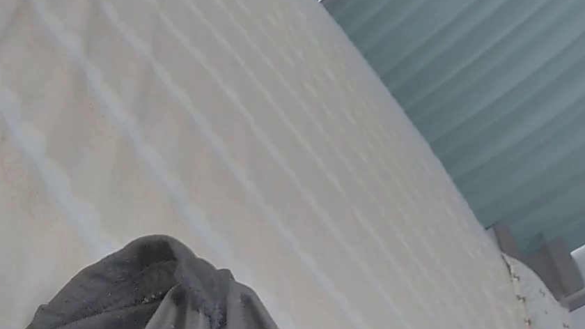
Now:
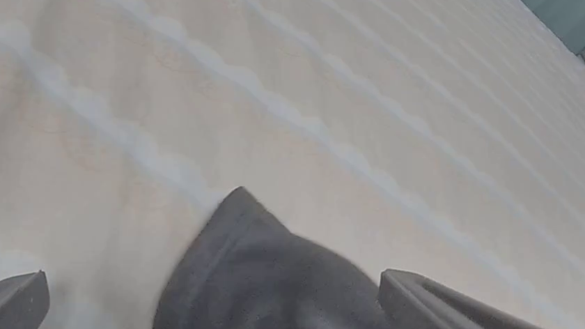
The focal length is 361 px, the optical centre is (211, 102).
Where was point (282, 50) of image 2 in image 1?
[141, 191]
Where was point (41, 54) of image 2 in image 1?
out of view
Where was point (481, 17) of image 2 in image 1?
[391, 183]
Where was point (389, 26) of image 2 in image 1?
[278, 184]
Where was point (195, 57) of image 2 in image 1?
[42, 178]
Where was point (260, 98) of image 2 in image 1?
[91, 238]
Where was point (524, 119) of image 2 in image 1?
[397, 299]
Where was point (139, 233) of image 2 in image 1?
out of view
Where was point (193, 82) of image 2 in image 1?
[28, 204]
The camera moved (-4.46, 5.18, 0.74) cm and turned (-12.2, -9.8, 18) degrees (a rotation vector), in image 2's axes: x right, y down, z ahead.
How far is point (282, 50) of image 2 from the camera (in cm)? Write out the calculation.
Same point in image 1: (141, 191)
Lens distortion: small
Corrected for the turn = (141, 191) rotated by (12.2, 9.8, -18) degrees = (222, 120)
Shift in y = 120 − 50 = 70 px
Pixels from centre = 120 − 102 = 18 px
Depth = (focal length × move down − pixels from centre × move ahead) ÷ shift = (361 × 5.18 − 18 × 0.74) ÷ 70 = (1869.98 − 13.32) ÷ 70 = 1856.66 ÷ 70 = 26.5 cm
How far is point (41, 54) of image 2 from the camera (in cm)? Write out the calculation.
Same point in image 1: out of view, so can't triangulate
Estimated depth ≈ 18.0 cm
